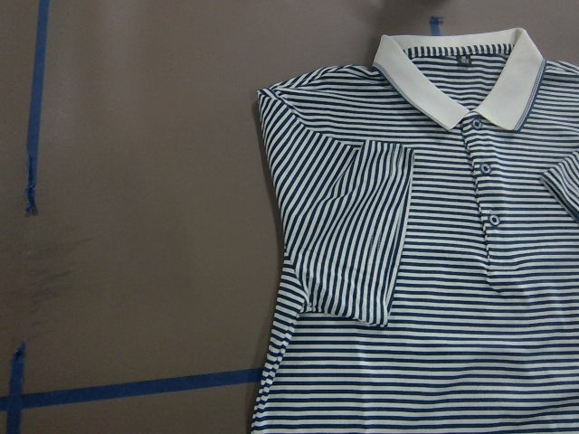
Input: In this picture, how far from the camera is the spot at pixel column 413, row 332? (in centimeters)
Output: 34.5 cm
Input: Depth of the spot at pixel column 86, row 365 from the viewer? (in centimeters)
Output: 31.7 cm
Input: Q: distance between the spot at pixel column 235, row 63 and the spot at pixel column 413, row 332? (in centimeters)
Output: 29.9 cm
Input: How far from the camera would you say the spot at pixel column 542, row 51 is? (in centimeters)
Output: 45.8 cm
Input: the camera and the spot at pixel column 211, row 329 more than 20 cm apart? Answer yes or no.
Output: Yes
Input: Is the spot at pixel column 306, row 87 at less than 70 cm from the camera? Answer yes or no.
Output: Yes
